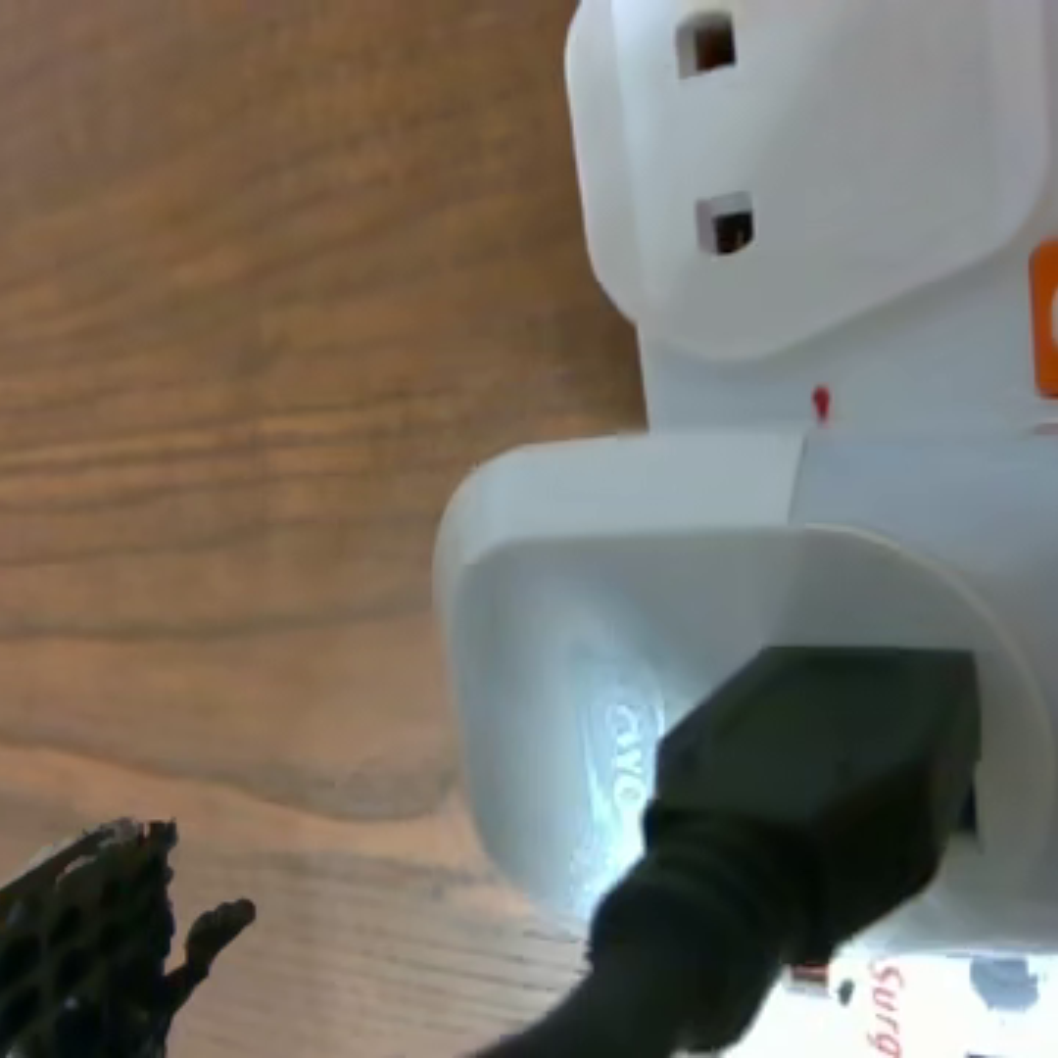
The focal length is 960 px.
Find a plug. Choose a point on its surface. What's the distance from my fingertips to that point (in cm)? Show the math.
Where the fingertips would meet: pixel (605, 874), depth ≈ 9.5 cm
Plug: pixel (809, 133), depth ≈ 9.4 cm
Ahead = object depth - fingertip depth = 9.4 - 9.5 = -0.1 cm
Right of the fingertips ≈ 2.0 cm
Down from the fingertips ≈ -7.4 cm
Total distance = √(ahead² + right² + down²) = √((-0.1)² + 2.0² + (-7.4)²) = 7.7 cm
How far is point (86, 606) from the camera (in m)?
0.199
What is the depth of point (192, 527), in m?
0.182
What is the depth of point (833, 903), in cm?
4.5
